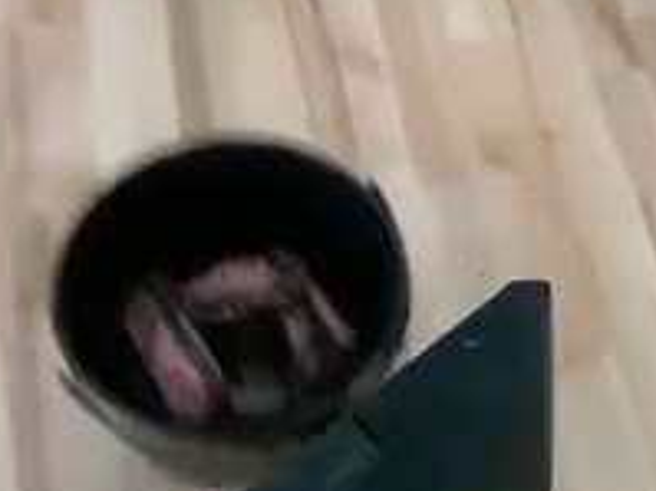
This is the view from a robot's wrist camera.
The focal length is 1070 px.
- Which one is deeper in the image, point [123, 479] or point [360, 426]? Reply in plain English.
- Point [123, 479].
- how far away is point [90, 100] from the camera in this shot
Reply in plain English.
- It's about 0.672m away.
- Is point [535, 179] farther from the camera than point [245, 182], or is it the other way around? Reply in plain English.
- Point [535, 179] is more distant.
